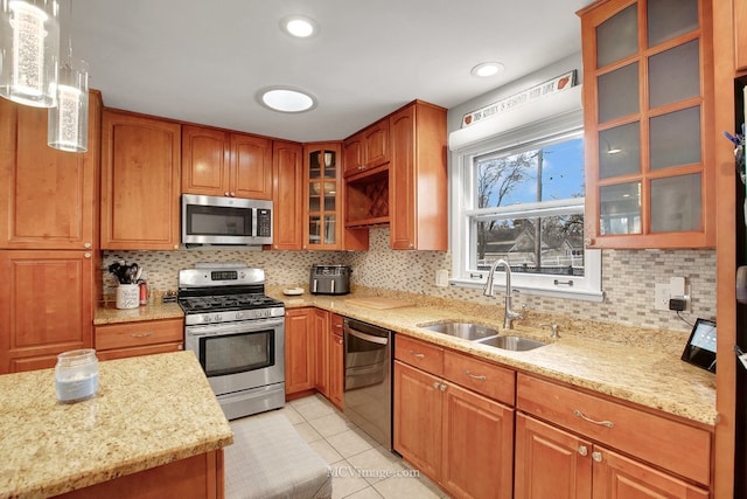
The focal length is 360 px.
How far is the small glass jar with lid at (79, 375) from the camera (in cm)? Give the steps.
Endpoints: (76, 349), (76, 401)
Physical size ≈ 16.0 cm
Size in pixels = 401 − 349 = 52 px
Depth = focal length × physical size ÷ size in pixels = 360 × 16.0 ÷ 52 = 110.8 cm
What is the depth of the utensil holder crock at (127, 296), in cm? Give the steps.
Endpoints: (127, 284), (127, 309)
Physical size ≈ 19.2 cm
Size in pixels = 309 − 284 = 25 px
Depth = focal length × physical size ÷ size in pixels = 360 × 19.2 ÷ 25 = 276.5 cm
